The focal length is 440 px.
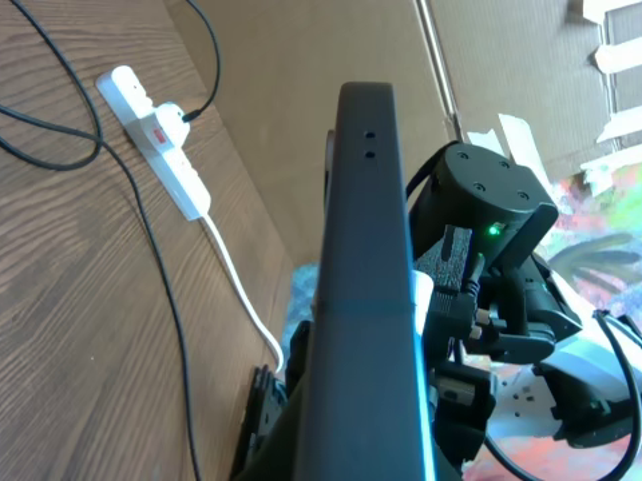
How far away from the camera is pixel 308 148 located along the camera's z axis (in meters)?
0.89

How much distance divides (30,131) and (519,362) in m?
0.43

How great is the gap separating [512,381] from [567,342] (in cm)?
14.9

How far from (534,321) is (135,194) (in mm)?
425

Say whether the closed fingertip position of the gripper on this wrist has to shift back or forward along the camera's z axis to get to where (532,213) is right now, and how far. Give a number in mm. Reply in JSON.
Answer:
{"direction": "forward", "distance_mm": 126}

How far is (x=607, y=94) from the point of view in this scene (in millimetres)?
822

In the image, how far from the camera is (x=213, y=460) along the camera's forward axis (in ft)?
1.54

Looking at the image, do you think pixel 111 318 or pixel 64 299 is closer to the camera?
pixel 64 299

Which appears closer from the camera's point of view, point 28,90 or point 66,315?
point 66,315

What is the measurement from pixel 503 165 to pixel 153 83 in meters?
0.56

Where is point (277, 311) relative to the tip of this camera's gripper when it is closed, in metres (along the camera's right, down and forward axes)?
(-0.081, 0.098, 0.709)

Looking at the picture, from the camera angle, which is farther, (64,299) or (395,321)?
(64,299)

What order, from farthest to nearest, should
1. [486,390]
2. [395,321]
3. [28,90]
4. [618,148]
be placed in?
[618,148] > [28,90] > [486,390] > [395,321]

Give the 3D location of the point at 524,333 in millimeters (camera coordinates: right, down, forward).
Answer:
(126, 57, 263)

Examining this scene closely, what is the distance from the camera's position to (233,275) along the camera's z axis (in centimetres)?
65.9

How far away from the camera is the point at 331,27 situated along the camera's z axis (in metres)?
0.79

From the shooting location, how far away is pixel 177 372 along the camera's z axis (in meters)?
0.46

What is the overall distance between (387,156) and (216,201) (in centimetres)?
63.7

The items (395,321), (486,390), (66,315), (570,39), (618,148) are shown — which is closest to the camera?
(395,321)

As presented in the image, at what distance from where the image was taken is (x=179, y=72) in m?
0.74

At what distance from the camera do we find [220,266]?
0.64 m

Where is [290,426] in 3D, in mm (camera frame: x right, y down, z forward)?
(-5, 31, 72)

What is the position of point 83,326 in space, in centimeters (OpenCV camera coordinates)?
(-19.7, 7.2, 36.5)

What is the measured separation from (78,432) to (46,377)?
4.8 cm

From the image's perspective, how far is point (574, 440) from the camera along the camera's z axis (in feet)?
1.42

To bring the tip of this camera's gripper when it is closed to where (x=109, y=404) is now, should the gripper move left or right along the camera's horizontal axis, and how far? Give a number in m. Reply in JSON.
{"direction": "left", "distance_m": 0.177}

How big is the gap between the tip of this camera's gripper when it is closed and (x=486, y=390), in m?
0.13
